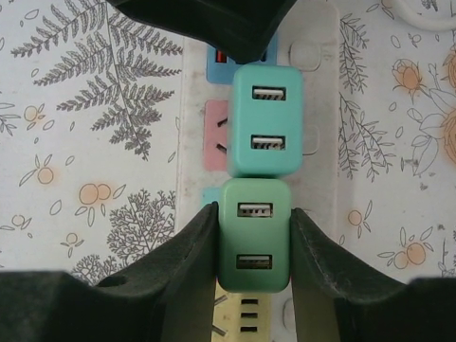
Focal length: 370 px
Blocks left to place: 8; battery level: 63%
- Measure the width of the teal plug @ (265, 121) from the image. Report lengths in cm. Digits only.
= 2.6
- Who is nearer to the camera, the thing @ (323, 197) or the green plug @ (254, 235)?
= green plug
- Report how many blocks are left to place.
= There are 8 blocks left to place.
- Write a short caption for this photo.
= A dark gripper holds a green slotted block above a pale tray on a leaf-patterned surface.
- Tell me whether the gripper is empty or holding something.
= The gripper is holding a green block with two slots.
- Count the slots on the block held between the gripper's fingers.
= There are two slots on the held block.
